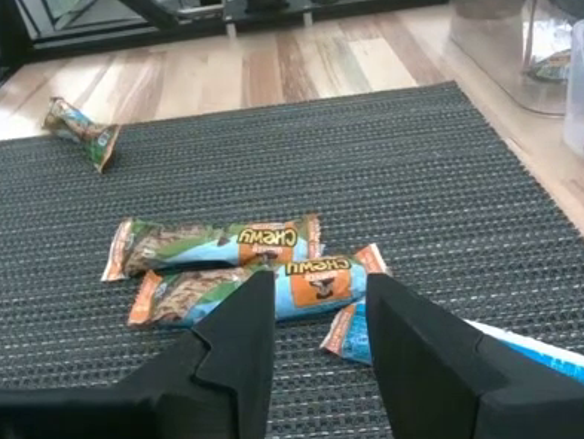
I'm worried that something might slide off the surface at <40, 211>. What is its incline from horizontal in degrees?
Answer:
0
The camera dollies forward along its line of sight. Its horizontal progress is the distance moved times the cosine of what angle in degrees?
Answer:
37
